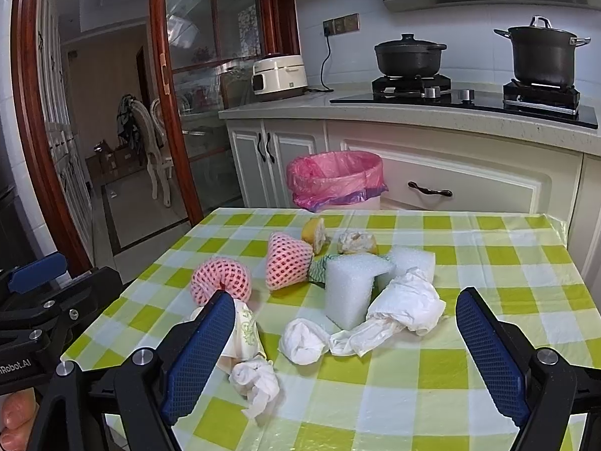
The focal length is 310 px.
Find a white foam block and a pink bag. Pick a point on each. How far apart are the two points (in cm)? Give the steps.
White foam block: pixel (351, 275), depth ≈ 35.3 cm
Pink bag: pixel (348, 179), depth ≈ 69.2 cm
Offset in the image plane ≈ 14.9 cm
Depth offset = 69.2 - 35.3 = 33.9 cm
Distance = sqrt(offset in the image plane^2 + depth offset^2) = sqrt(14.9^2 + 33.9^2) = 37.0 cm
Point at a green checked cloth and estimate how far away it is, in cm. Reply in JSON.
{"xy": [395, 438], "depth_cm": 23.7}
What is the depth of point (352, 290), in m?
0.353
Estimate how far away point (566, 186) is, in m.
0.518
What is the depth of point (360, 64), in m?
1.440
